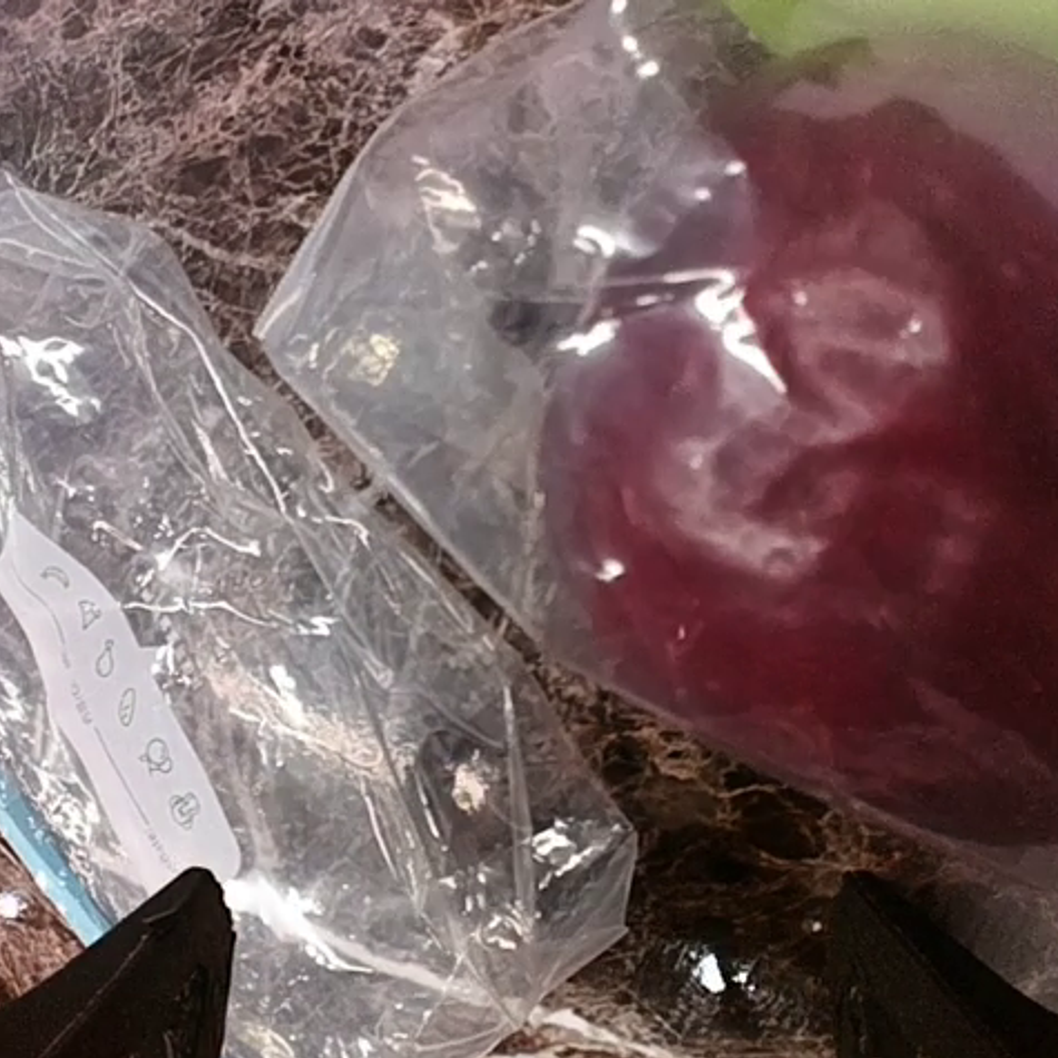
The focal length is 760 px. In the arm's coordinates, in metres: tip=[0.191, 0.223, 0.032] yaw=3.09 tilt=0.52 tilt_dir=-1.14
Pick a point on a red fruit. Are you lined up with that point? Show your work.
Red fruit: pixel (863, 529)
Where the gripper would land: (566, 859)
Gap right in the picture ~ 0.033 m
Gap up in the picture ~ 0.052 m
Picture right, in the arm's axes = (cos(yaw), sin(yaw)) = (cos(3.09), sin(3.09)) = (-0.999, 0.052)
Picture up, in the arm's axes = (-sin(yaw), cos(yaw)) = (-0.052, -0.999)
Move = gap right * picture right + gap up * picture up = 0.033 * (-0.999, 0.052) + 0.052 * (-0.052, -0.999) = (-0.036, -0.050) m
Goal = tip + move = (0.191, 0.223) + (-0.036, -0.050) = (0.155, 0.173) m
Distance to move = sqrt((-0.036)**2 + (-0.050)**2) = 0.062 m
Lined up (within 0.02 m)? 0.062 >= 0.02, so no
